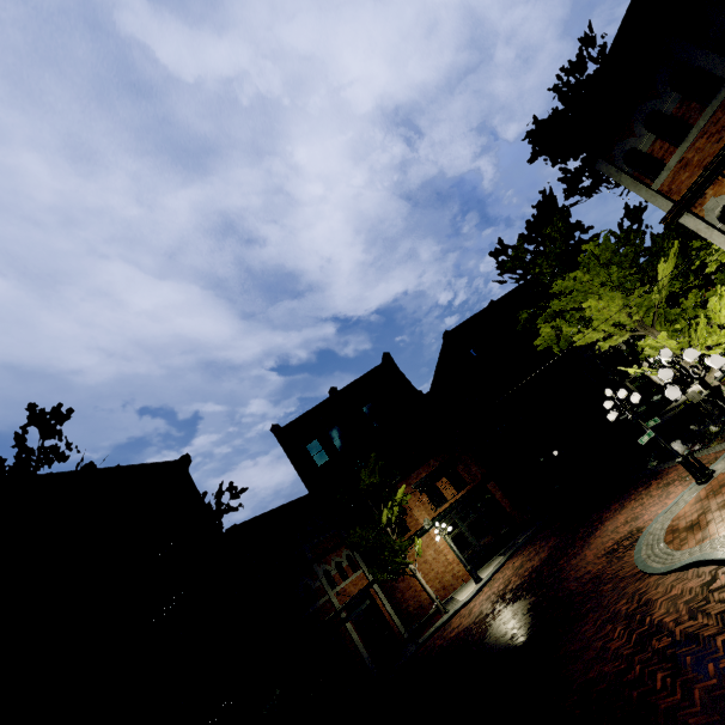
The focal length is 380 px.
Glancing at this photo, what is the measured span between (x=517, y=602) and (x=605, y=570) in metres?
4.33

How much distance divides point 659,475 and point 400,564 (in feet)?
42.4

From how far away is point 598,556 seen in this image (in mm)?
12784

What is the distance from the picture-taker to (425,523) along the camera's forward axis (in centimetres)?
2453

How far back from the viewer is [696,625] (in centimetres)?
680

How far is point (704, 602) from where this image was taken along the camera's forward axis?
719cm

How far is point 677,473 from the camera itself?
14.5 m

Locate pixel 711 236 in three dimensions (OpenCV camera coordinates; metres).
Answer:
(9.05, -3.27, 9.93)

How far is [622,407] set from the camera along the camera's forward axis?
41.8ft

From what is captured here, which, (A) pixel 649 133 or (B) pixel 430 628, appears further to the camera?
(B) pixel 430 628

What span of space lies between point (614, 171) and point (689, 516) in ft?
32.8

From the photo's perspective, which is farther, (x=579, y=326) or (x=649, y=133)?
(x=579, y=326)

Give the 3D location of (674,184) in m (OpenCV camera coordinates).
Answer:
(8.27, -4.71, 10.15)

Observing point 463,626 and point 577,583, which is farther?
point 463,626

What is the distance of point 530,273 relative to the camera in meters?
13.7

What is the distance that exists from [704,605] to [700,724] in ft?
8.88

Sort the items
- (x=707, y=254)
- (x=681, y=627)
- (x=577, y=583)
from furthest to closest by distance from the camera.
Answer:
(x=707, y=254)
(x=577, y=583)
(x=681, y=627)

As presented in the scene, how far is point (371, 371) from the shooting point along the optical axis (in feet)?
97.3

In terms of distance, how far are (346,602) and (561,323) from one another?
59.7 ft

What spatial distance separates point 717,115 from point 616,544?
40.3 ft

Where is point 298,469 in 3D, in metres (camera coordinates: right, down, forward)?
(-4.47, 7.51, 26.83)

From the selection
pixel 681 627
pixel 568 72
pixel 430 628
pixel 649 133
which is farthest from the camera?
pixel 430 628

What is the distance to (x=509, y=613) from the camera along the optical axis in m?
14.1
